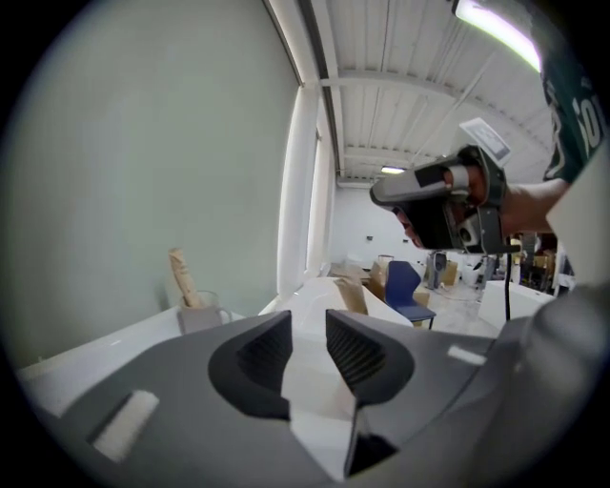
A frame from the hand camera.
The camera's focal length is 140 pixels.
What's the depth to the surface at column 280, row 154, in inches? 39.6 in
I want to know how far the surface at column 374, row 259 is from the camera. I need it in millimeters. 4204 mm
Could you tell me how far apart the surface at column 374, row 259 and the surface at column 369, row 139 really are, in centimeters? 329.3 cm
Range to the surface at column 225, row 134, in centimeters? 46.9 cm
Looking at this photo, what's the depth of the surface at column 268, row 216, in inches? 37.3 in
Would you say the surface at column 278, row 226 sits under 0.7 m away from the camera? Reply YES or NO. NO
